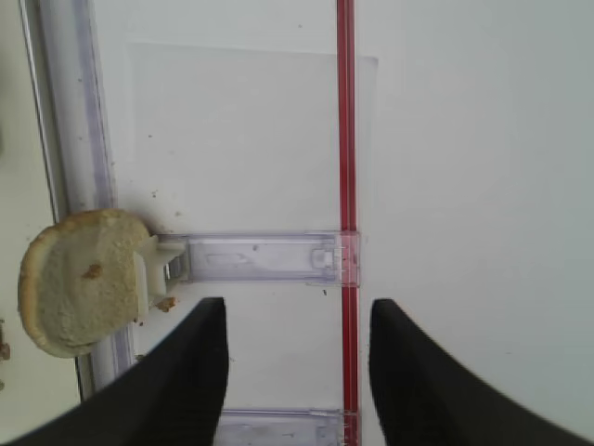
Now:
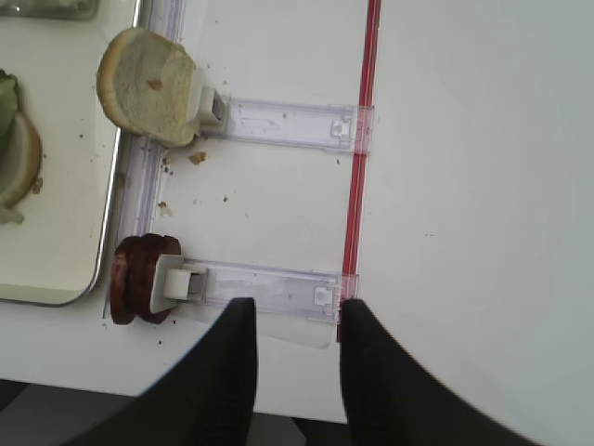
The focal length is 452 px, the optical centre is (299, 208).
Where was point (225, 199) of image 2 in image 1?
hidden
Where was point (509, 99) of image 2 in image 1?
[528, 202]
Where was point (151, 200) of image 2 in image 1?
[127, 351]
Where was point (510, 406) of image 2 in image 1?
out of view
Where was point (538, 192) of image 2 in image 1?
[562, 310]
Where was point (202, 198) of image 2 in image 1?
hidden
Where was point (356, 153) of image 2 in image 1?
[345, 286]
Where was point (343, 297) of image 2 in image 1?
[347, 433]
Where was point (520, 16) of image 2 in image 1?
[545, 87]
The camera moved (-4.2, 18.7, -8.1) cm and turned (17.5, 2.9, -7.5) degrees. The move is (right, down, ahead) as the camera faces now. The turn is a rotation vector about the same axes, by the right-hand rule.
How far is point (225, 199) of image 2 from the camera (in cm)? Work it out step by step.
In image 1: hidden, so can't triangulate
Depth ≈ 35.9 cm
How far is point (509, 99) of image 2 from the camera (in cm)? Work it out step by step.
In image 1: (528, 202)
Lens distortion: small
With the camera's turn undone = (528, 202) rotated by (-17.5, -2.9, 7.5) degrees = (501, 372)
Disparity in y = 372 - 99 = 273 px
Pixels from centre = 372 - 208 = 164 px
Depth = (focal length * move down - pixels from centre * move ahead) / disparity = (452 * 18.7 - 164 * (-8.1)) / 273 = (8452.4 - (-1328.4)) / 273 = 9780.8 / 273 = 35.8 cm
